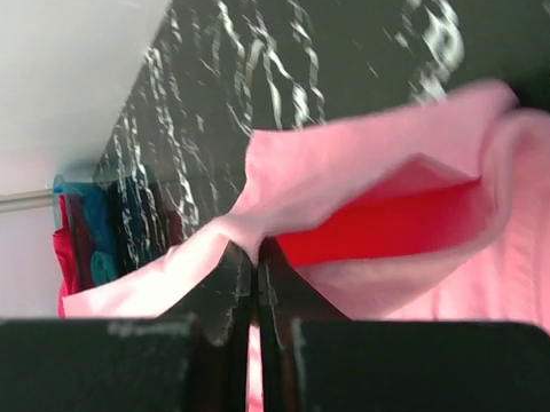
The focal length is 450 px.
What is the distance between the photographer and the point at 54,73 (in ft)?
1.62

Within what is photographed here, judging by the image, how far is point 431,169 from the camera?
0.551 feet

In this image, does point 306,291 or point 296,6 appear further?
point 296,6

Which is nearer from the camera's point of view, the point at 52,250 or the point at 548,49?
the point at 548,49

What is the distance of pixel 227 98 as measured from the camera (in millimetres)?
360

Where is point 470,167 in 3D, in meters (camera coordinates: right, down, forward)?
(0.072, -0.014, 0.167)

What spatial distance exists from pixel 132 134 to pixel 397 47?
480 mm

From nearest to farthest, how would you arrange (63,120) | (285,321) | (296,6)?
(285,321) < (296,6) < (63,120)

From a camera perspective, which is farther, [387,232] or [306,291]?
[387,232]

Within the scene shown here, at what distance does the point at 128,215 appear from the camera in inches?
27.26

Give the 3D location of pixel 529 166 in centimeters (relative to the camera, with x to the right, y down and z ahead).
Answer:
(9.0, -1.4, 15.9)

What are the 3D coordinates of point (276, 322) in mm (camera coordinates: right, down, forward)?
(0, 20, 78)

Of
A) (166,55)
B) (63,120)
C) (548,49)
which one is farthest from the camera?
(63,120)

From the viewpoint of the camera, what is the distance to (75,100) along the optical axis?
569mm

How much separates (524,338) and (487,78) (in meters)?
0.17

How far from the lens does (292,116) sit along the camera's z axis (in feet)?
0.94

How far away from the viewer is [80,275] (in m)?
0.71

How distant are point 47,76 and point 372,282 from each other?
48.3cm

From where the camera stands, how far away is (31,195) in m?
0.90

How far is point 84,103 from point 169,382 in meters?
0.63

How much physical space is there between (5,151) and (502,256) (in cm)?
70.6

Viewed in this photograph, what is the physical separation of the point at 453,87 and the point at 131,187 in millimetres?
555

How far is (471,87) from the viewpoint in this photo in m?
0.18
